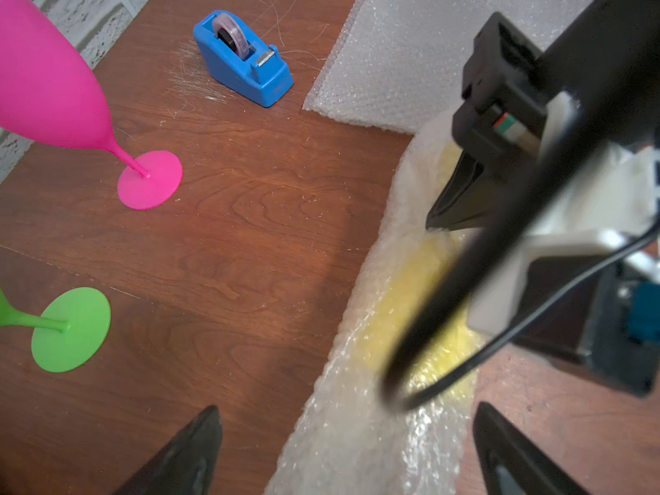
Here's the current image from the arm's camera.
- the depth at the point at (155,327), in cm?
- 27.2 cm
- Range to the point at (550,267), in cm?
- 8.3 cm
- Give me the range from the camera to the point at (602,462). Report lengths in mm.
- 179 mm
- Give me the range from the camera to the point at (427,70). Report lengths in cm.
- 32.8 cm
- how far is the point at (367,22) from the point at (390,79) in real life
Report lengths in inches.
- 4.2 in
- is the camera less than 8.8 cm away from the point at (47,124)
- No
